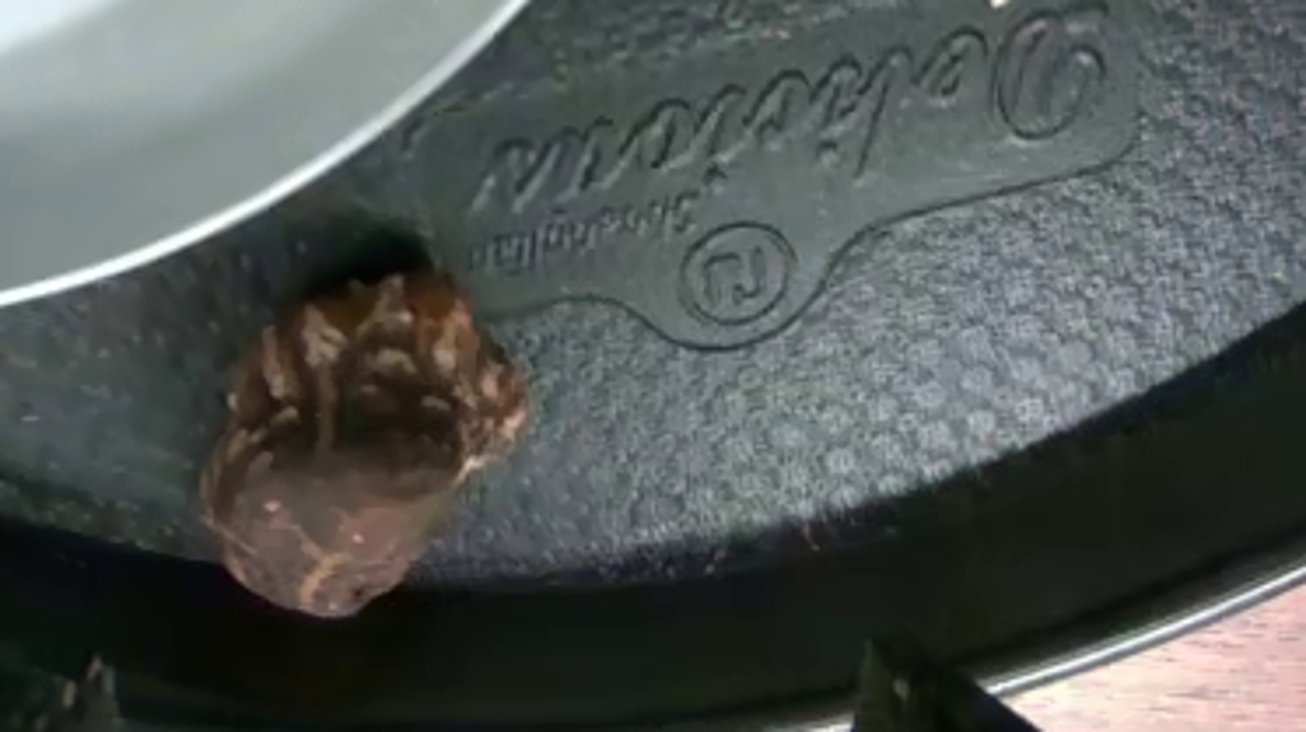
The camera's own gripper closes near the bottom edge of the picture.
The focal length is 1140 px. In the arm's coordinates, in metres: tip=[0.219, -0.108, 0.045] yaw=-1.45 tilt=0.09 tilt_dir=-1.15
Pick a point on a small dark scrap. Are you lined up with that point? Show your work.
Small dark scrap: at (379, 394)
Spot straight below the gripper: (463, 477)
Gap right in the picture ≈ -0.009 m
Gap up in the picture ≈ 0.008 m
Picture right, in the arm's axes = (cos(yaw), sin(yaw)) = (cos(-1.45), sin(-1.45)) = (0.121, -0.993)
Picture up, in the arm's axes = (-sin(yaw), cos(yaw)) = (0.993, 0.121)
Move = gap right × picture right + gap up × picture up = -0.009 × (0.121, -0.993) + 0.008 × (0.993, 0.121) = (0.007, 0.010) m
Target = tip + move = (0.219, -0.108) + (0.007, 0.010) = (0.226, -0.098) m
Length of the move = √(0.007² + 0.010²) = 0.012 m
Lined up (within 0.02 m)? 0.012 < 0.02, so yes
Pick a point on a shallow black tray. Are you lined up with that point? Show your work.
Shallow black tray: at (1034, 306)
Spot straight below the gripper: (463, 477)
Gap right in the picture ≈ 0.075 m
Gap up in the picture ≈ 0.010 m
Picture right, in the arm's axes = (cos(yaw), sin(yaw)) = (cos(-1.45), sin(-1.45)) = (0.121, -0.993)
Picture up, in the arm's axes = (-sin(yaw), cos(yaw)) = (0.993, 0.121)
Move = gap right × picture right + gap up × picture up = 0.075 × (0.121, -0.993) + 0.010 × (0.993, 0.121) = (0.019, -0.073) m
Target = tip + move = (0.219, -0.108) + (0.019, -0.073) = (0.238, -0.181) m
Length of the move = √(0.019² + (-0.073)²) = 0.075 m
Lined up (within 0.02 m)? 0.075 ≥ 0.02, so no
